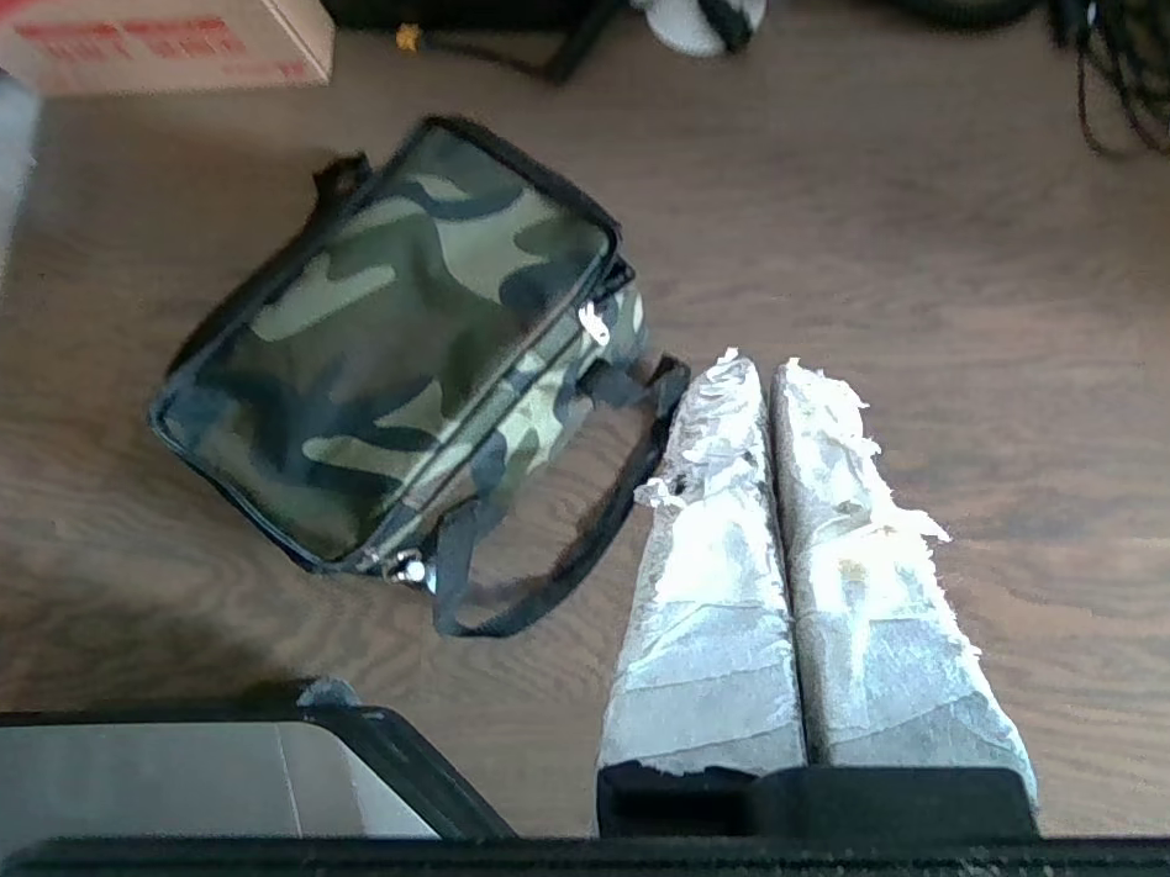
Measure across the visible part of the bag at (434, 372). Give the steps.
Actual span ≈ 31.6 cm
Edges: (281, 250), (622, 523)
Span in the image = sqrt((622 - 281)^2 + (523 - 250)^2) = 437 px
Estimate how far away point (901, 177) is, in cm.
70.9
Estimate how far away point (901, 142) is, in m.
0.72
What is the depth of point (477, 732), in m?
0.62
